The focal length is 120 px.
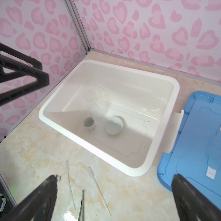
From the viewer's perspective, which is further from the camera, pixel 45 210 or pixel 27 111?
pixel 27 111

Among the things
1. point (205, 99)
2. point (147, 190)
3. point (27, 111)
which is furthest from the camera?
point (27, 111)

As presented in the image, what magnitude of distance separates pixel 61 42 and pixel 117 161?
2.320 ft

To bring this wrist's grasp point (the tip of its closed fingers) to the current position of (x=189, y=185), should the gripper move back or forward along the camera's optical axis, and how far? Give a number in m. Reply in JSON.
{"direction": "back", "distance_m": 0.017}

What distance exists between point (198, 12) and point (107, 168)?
53.4 centimetres

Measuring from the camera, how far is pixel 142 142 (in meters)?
0.41

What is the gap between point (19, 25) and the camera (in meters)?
0.54

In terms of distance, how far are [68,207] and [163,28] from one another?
65.4 cm

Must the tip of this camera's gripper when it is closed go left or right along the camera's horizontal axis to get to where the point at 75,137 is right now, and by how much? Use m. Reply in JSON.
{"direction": "left", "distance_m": 0.083}

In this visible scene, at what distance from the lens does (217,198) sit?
293 millimetres

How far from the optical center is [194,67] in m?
0.49

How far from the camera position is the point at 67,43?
2.401 ft

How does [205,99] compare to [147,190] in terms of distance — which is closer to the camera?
[147,190]

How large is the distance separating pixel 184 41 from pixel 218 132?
1.038ft

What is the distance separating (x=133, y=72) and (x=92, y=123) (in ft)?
0.73

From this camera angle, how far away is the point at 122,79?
39.3 centimetres

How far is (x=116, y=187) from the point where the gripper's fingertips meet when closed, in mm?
318

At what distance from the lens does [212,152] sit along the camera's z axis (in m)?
0.34

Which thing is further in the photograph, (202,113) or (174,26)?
(174,26)

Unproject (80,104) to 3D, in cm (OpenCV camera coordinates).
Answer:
(-11.1, -2.1, 46.2)

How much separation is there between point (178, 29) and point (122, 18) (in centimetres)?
23.8

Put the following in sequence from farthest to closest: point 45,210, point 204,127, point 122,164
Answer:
1. point 204,127
2. point 122,164
3. point 45,210

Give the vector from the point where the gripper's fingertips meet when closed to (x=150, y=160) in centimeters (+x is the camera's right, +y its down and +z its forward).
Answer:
(7.0, 3.4, 12.8)

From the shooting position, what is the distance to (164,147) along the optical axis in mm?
249

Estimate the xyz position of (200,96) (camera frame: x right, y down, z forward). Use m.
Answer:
(0.322, -0.046, 0.435)

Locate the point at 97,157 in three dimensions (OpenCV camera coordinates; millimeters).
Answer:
(-46, 150, 428)

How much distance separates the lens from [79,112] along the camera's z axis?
1.541 ft
